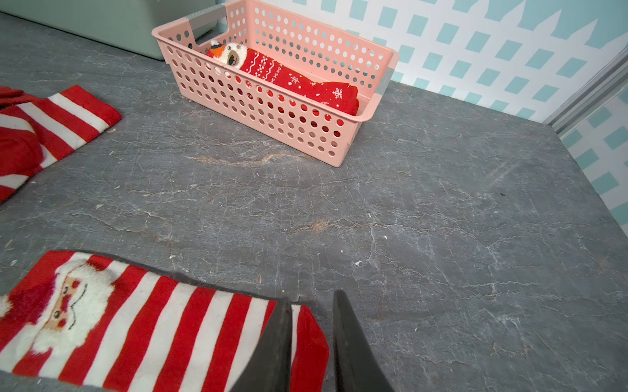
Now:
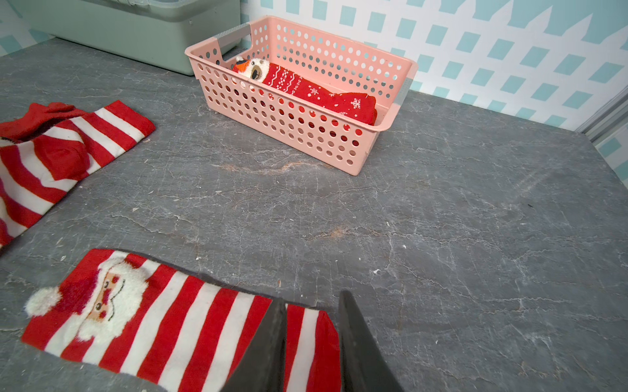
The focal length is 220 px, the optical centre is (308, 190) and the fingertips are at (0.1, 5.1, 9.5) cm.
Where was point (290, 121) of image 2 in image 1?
[270, 111]
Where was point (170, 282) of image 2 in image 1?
[140, 284]
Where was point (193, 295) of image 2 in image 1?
[166, 297]
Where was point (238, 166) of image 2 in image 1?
[214, 158]
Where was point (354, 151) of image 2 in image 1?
[336, 142]
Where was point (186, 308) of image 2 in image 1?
[158, 311]
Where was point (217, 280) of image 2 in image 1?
[192, 279]
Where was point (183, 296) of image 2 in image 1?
[155, 298]
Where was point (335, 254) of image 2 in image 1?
[317, 247]
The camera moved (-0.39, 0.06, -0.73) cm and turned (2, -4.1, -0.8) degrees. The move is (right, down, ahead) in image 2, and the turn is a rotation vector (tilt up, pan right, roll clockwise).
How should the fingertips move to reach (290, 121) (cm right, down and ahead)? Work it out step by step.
In image 1: (270, 111)
Lens distortion: small
Corrected for the turn = (270, 111) rotated by (-2, 4.1, 0.8) degrees = (287, 120)
Disparity in x = 287 − 290 = -3 px, too small to triangulate
Estimated depth ≈ 29.5 cm
Right of the camera ≈ -2.4 cm
Down from the camera ≈ -8.6 cm
From the fingertips = (right, down, depth) − fingertips = (-2.4, -8.6, 29.5) − (0.1, 5.1, 9.5) = (-2.5, -13.7, 20.0) cm
Between the fingers? no
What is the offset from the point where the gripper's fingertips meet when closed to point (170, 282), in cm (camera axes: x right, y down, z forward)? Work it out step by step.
In image 1: (140, 284)
Lens distortion: small
Corrected for the turn = (140, 284) rotated by (-2, 4.1, 0.8) degrees = (160, 286)
Disparity in x = 160 − 170 = -10 px
Pixels from centre = 160 − 308 = -148 px
Depth = (focal length × move right − pixels from centre × move ahead) / disparity = (220 × (-0.39) − (-148) × (-0.73)) / (-10) = (-85.8 − 108.04) / (-10) = -193.84 / (-10) = 19.4 cm
Right of the camera ≈ -12.3 cm
Down from the camera ≈ 7.6 cm
From the fingertips = (right, down, depth) − fingertips = (-12.3, 7.6, 19.4) − (0.1, 5.1, 9.5) = (-12.4, 2.5, 9.9) cm
Between the fingers? no
